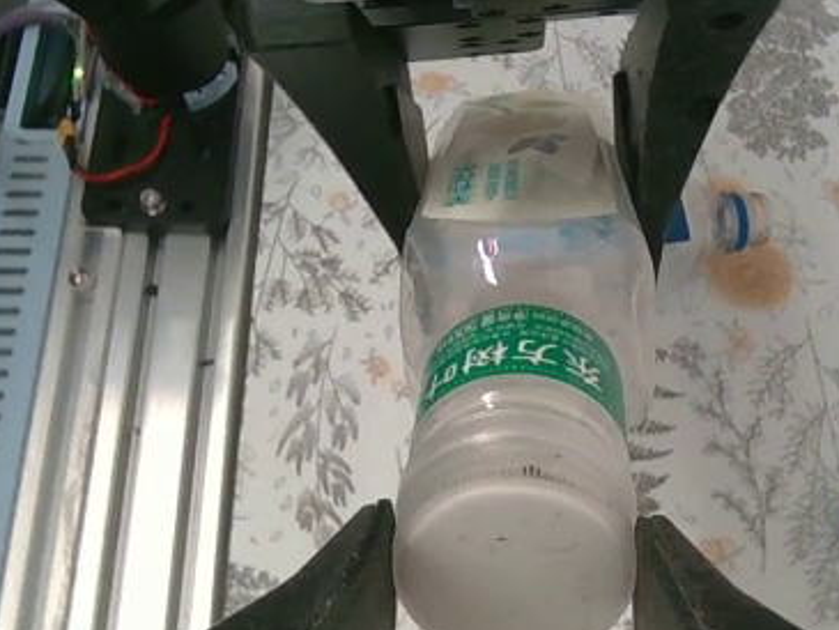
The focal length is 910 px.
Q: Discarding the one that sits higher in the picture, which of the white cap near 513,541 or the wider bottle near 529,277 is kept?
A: The white cap
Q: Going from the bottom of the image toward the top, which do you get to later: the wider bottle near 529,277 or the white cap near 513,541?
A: The wider bottle
